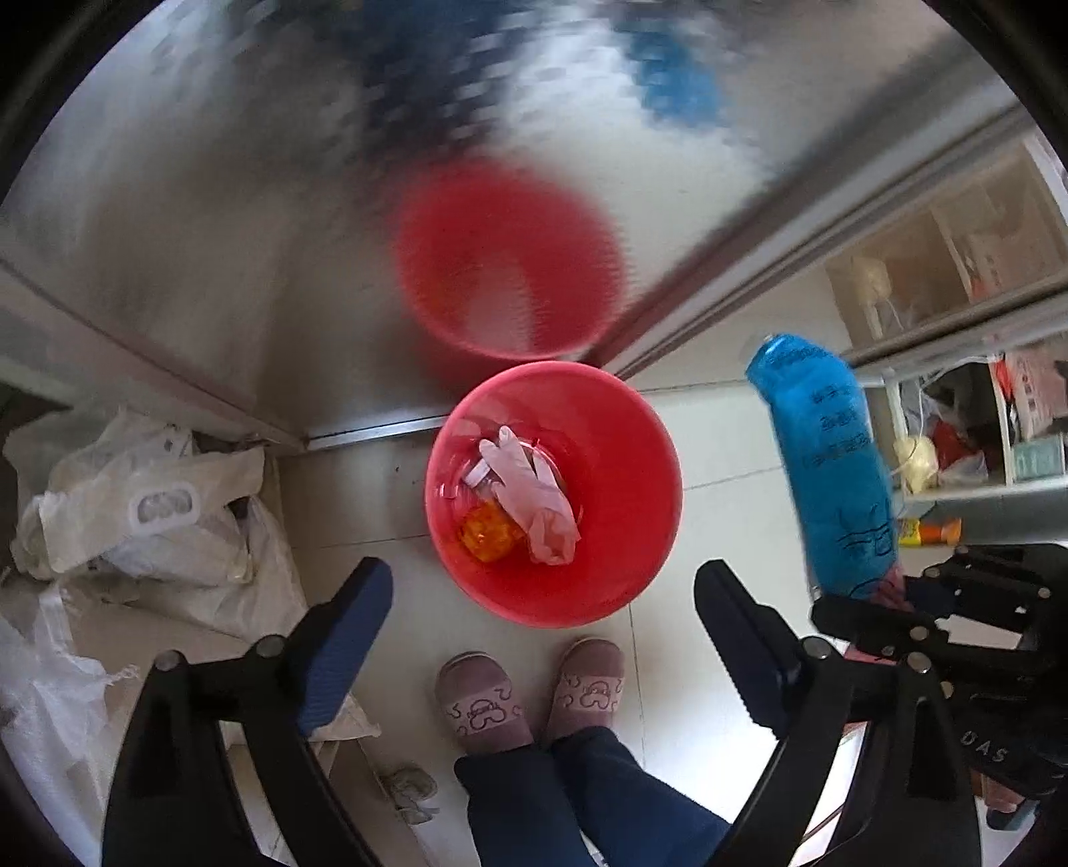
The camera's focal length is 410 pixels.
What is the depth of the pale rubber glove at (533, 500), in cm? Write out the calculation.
True size ≈ 15.4 cm
Edges: (498, 441), (570, 562)
Size in pixels = sqrt((570 - 498)^2 + (562 - 441)^2) = 141 px
Depth = focal length * true size / size in pixels = 410 * 15.4 / 141 = 44.8 cm
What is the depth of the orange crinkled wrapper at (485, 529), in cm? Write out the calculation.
True size ≈ 6.1 cm
Edges: (472, 510), (505, 556)
Size in pixels = sqrt((505 - 472)^2 + (556 - 510)^2) = 57 px
Depth = focal length * true size / size in pixels = 410 * 6.1 / 57 = 43.9 cm
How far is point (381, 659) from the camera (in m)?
0.46
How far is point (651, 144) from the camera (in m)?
0.10
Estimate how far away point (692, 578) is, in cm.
58.7
